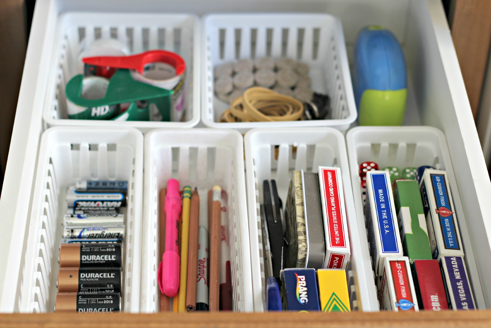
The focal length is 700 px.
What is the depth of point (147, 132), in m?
0.576
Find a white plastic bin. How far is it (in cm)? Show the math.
Location: (281, 171)
Edges: (272, 129), (352, 309)
Apparent span = √((352 − 272)² + (309 − 129)²) = 197 px
Physical span ≈ 16.2 cm
Distance = focal length × physical span ÷ apparent span = 700 × 16.2 ÷ 197 = 57.6 cm
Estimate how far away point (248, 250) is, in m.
0.512
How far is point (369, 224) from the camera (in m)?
0.537
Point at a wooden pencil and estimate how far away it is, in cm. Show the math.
Location: (215, 251)
Edges: (213, 311), (216, 185)
Apparent span = √((216 − 213)² + (311 − 185)²) = 126 px
Physical span ≈ 9.9 cm
Distance = focal length × physical span ÷ apparent span = 700 × 9.9 ÷ 126 = 55.0 cm
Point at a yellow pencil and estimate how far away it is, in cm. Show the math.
Location: (184, 248)
Edges: (181, 312), (187, 186)
Apparent span = √((187 − 181)² + (312 − 186)²) = 126 px
Physical span ≈ 10.0 cm
Distance = focal length × physical span ÷ apparent span = 700 × 10.0 ÷ 126 = 55.6 cm
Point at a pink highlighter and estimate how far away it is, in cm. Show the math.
Location: (171, 241)
Edges: (168, 296), (173, 179)
Apparent span = √((173 − 168)² + (296 − 179)²) = 117 px
Physical span ≈ 9.2 cm
Distance = focal length × physical span ÷ apparent span = 700 × 9.2 ÷ 117 = 55.0 cm
